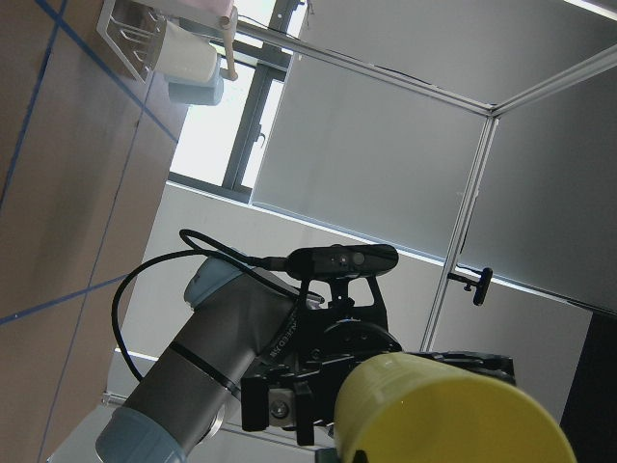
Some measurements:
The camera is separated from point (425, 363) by 0.21 meters.
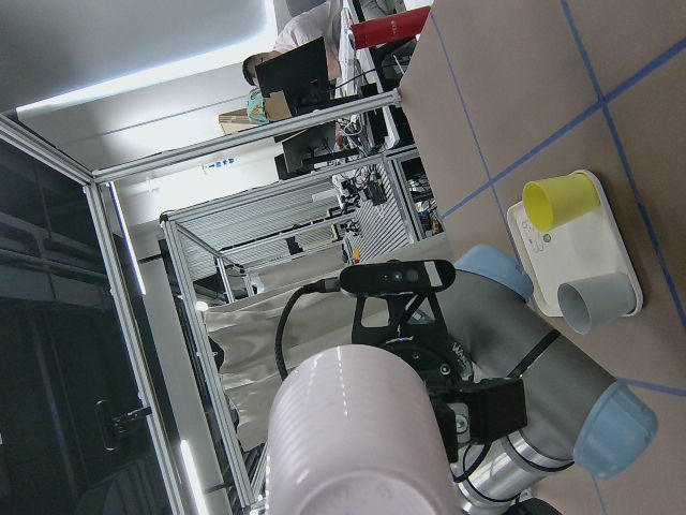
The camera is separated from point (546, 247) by 0.90 meters.
